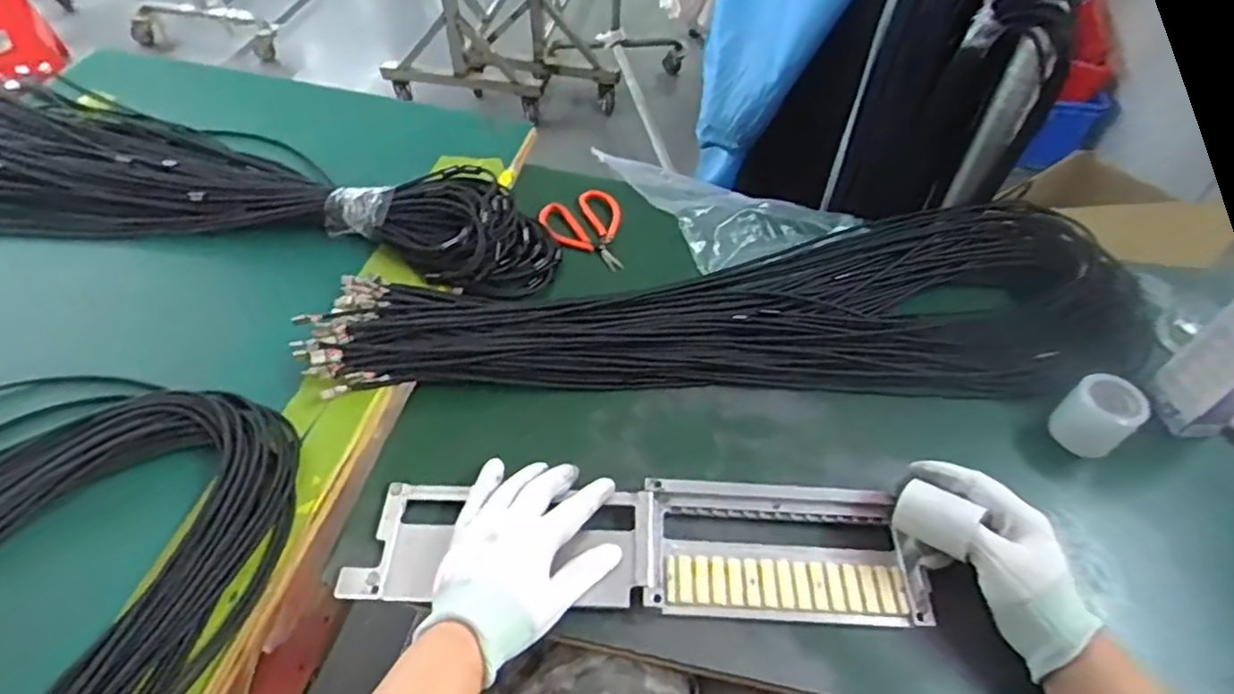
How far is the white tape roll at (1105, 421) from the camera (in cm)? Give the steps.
Edge pixels: (1130, 382), (1064, 449)
True size ≈ 8.0 cm
Apparent size = √((1130 − 1064)² + (449 − 382)²) = 94 px
Focal length ≈ 680 px
Depth = focal length × true size / apparent size = 680 × 8.0 / 94 = 57.9 cm
